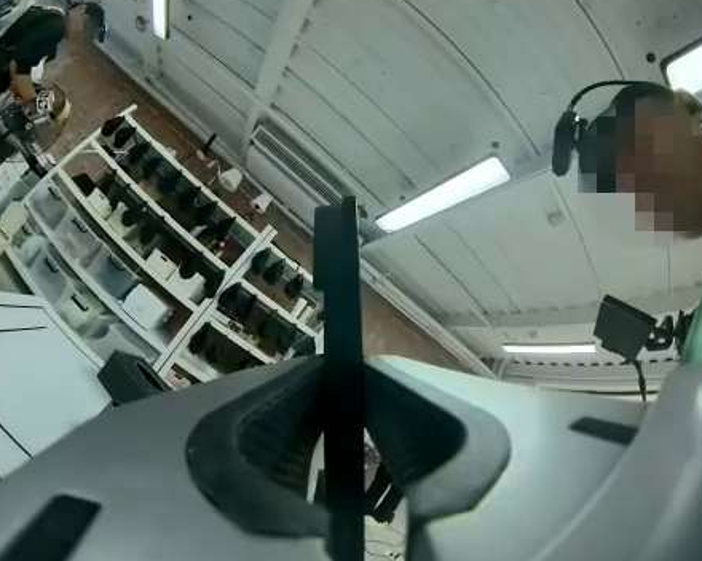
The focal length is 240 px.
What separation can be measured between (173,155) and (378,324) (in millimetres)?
3490

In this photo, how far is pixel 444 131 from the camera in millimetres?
1602

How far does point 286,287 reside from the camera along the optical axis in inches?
91.99

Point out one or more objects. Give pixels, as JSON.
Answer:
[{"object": "thin black strip", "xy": [339, 381]}]

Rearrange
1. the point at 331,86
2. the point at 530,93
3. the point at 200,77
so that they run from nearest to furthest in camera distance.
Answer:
the point at 530,93 → the point at 331,86 → the point at 200,77

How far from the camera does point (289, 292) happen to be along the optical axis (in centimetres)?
233.5

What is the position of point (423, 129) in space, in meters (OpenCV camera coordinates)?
(0.609, -1.203, 1.673)

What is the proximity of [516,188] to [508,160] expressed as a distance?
9.45 inches

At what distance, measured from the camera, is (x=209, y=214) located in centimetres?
202.5

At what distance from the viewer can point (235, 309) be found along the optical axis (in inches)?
82.32

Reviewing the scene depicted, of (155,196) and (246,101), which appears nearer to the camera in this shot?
(155,196)

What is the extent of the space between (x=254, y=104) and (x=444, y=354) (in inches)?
186.94

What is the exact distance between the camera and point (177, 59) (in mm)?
1970

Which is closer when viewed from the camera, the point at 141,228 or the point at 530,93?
the point at 530,93

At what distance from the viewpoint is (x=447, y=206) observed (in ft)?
5.65

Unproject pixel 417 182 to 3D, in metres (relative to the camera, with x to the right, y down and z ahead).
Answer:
(0.658, -0.941, 2.177)

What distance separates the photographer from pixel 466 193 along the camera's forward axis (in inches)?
60.61

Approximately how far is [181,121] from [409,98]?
10.621 feet
